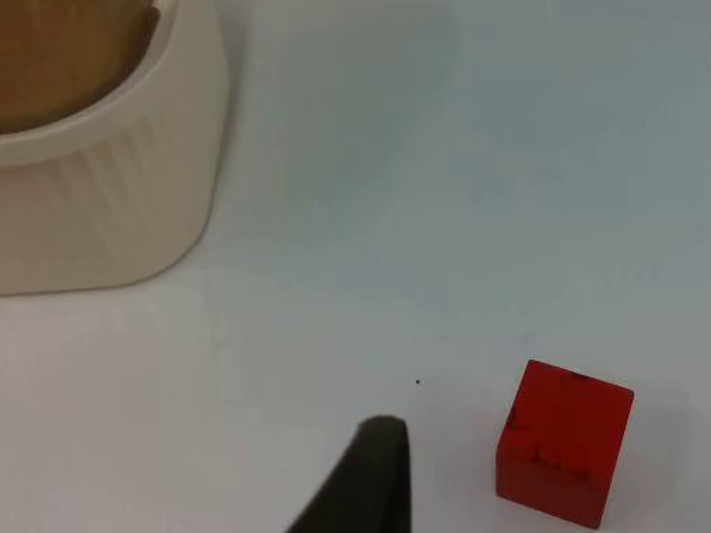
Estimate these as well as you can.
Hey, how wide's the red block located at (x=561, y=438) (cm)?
4.8 cm.
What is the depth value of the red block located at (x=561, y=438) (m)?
0.359 m.
